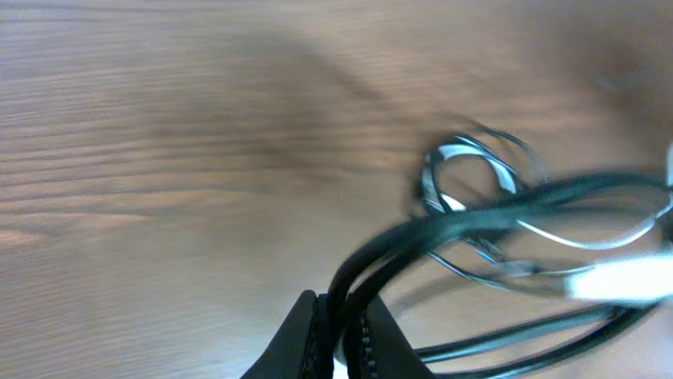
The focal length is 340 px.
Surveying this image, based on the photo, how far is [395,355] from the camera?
0.201 ft

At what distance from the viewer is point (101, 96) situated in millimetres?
293

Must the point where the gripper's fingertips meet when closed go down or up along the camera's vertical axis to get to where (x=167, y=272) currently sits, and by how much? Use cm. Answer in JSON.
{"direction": "down", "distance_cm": 3.1}

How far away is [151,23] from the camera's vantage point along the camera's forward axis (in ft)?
1.037

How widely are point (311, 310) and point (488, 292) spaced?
26.7cm

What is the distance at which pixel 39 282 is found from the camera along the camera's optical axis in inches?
9.94

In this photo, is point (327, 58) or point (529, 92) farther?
point (529, 92)

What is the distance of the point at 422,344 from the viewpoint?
0.282 m

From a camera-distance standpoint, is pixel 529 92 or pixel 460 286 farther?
pixel 529 92

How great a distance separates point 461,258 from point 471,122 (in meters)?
0.135

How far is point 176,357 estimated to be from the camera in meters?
0.254

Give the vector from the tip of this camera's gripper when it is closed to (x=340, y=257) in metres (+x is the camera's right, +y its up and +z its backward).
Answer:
(0.002, -0.023, -0.194)

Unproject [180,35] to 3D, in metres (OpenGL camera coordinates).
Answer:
(-0.149, 0.145, -0.317)

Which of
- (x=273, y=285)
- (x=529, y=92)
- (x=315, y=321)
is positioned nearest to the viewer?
(x=315, y=321)

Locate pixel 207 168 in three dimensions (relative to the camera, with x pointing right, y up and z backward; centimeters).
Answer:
(-11.2, 1.8, -29.1)

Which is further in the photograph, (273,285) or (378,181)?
(378,181)

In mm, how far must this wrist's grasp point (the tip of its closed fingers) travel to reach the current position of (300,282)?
192

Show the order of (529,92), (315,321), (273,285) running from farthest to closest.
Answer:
(529,92), (273,285), (315,321)

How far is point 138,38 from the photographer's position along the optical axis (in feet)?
1.019

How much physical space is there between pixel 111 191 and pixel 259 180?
0.387 feet

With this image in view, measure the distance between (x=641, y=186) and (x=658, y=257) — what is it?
72mm

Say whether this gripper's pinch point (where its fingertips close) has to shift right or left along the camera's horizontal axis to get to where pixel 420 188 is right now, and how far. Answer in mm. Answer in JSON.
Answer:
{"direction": "right", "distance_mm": 75}

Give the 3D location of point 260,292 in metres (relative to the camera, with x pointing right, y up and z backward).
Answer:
(-0.063, -0.082, -0.274)

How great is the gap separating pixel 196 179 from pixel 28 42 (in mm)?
192

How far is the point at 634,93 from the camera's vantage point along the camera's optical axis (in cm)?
37.9

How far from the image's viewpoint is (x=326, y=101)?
32.2 cm

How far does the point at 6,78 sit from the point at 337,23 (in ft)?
0.964
